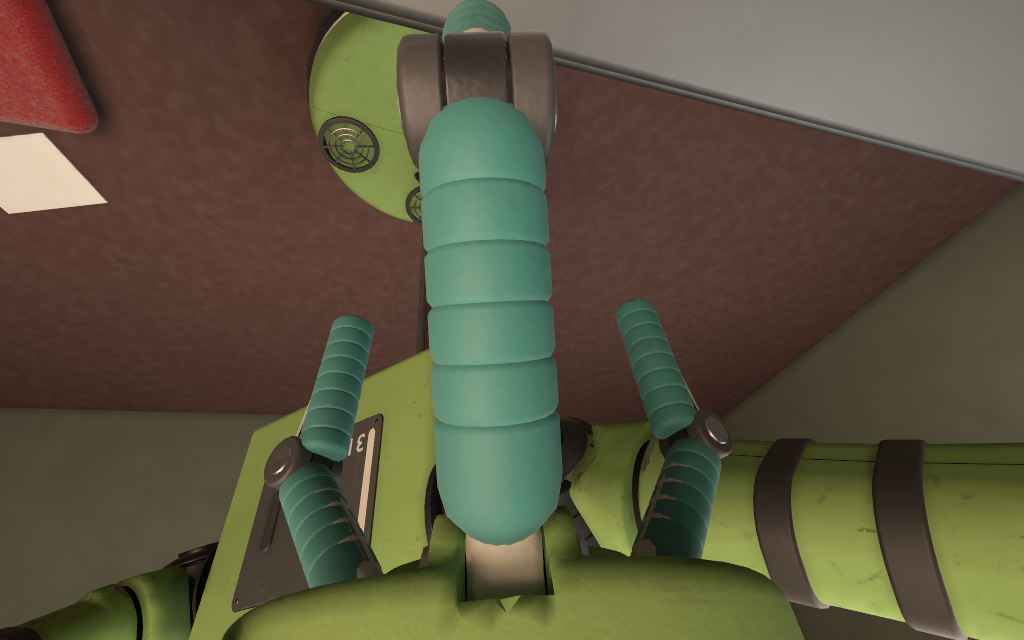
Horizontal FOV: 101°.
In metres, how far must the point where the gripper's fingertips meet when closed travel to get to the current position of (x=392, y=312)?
1.755

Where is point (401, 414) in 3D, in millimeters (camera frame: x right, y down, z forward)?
(-98, 84, 377)

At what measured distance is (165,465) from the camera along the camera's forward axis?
2.060m

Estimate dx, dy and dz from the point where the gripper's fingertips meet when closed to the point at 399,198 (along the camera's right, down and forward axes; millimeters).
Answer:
(-292, -302, 997)

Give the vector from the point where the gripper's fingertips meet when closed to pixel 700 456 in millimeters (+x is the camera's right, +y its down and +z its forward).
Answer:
(56, 56, -19)

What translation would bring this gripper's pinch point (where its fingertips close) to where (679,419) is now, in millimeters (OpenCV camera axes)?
(53, 48, -12)

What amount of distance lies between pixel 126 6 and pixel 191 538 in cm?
201.1

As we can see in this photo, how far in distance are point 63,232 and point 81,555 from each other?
1.373 m

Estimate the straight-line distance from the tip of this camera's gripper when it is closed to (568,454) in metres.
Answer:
0.194

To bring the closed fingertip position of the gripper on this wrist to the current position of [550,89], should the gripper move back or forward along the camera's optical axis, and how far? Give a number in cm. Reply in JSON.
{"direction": "back", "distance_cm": 8.8}

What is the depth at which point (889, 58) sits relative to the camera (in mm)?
488

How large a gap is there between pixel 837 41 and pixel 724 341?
1.974 metres

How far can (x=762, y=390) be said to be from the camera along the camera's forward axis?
266.9 cm

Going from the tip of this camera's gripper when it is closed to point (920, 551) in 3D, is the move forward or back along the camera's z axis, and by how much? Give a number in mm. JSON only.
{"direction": "forward", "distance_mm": 24}

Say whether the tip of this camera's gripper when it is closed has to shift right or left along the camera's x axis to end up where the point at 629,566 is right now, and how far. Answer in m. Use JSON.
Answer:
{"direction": "right", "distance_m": 0.018}

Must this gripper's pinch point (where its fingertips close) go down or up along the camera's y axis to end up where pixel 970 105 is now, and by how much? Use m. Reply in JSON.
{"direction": "up", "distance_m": 0.253}

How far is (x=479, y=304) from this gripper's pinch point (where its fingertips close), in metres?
0.092

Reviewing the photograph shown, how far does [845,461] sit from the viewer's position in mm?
196

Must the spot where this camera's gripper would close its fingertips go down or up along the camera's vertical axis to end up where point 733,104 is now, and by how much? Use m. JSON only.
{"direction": "up", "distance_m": 0.265}

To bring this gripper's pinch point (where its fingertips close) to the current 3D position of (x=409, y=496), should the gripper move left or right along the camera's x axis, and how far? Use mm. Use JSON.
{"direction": "left", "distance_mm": 72}
